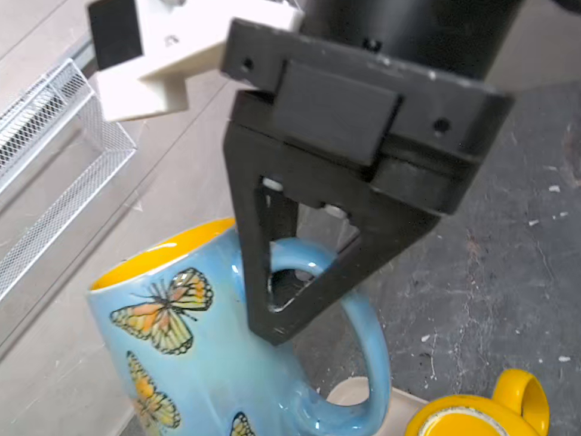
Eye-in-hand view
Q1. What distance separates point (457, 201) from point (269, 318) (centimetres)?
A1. 8 cm

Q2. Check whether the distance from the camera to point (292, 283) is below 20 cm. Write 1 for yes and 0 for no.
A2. 1

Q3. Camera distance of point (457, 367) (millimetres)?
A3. 427 mm

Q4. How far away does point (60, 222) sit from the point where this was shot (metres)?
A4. 0.44 m

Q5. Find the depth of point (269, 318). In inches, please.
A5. 6 in

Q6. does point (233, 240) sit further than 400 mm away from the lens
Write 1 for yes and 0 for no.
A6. 0

